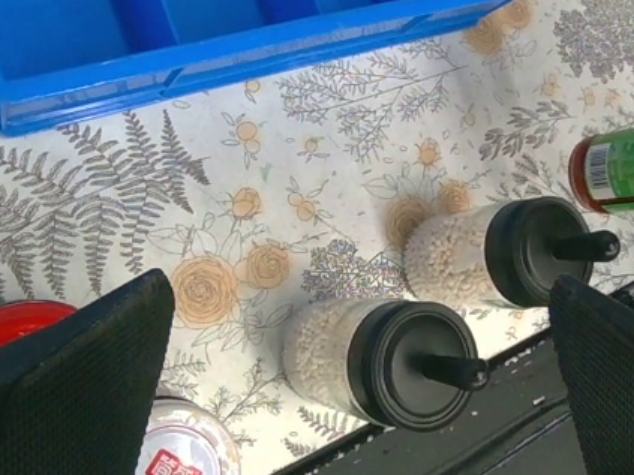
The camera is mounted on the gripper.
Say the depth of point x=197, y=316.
0.373 m.
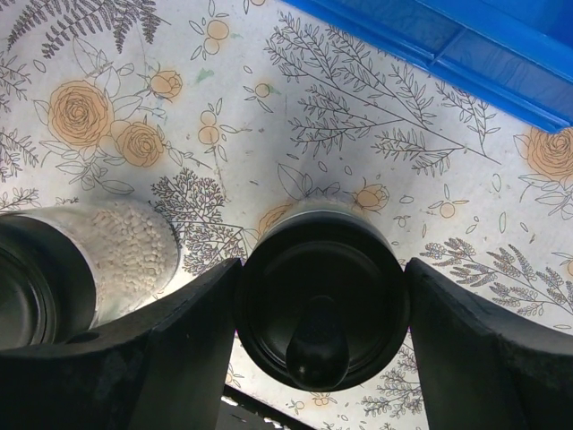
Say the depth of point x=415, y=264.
0.130 m.
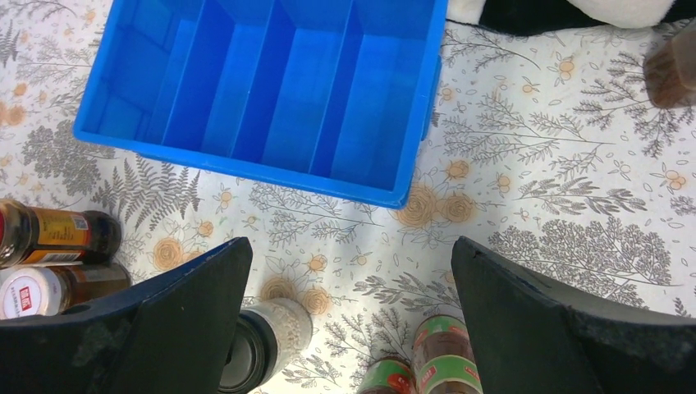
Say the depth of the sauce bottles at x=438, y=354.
0.221 m.
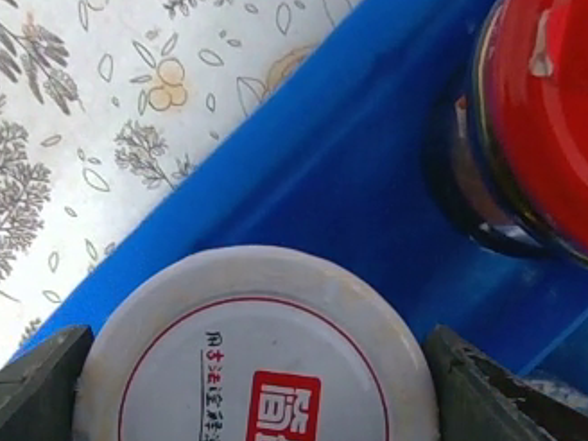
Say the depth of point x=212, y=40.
0.263 m.
